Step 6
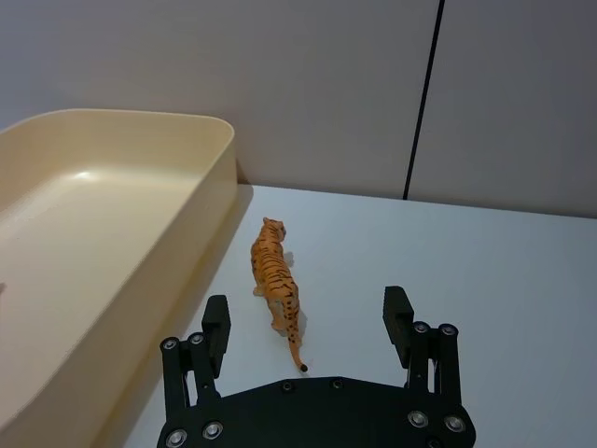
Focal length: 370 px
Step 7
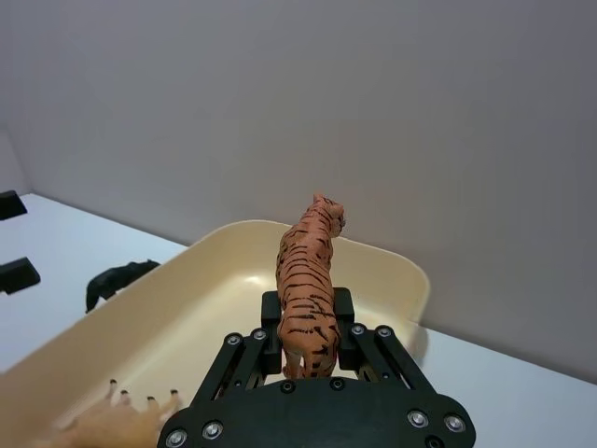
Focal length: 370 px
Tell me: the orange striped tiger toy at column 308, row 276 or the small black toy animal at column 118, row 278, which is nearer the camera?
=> The orange striped tiger toy
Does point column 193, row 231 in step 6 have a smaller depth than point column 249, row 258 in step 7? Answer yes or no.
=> Yes
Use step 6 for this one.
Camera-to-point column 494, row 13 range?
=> 28.3 cm
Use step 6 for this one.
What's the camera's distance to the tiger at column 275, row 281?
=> 25.2 cm
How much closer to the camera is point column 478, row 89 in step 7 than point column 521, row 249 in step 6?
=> 7.9 cm
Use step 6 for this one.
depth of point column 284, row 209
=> 40.2 cm
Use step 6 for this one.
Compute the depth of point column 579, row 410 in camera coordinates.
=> 23.4 cm
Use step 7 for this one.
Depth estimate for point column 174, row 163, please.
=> 48.8 cm
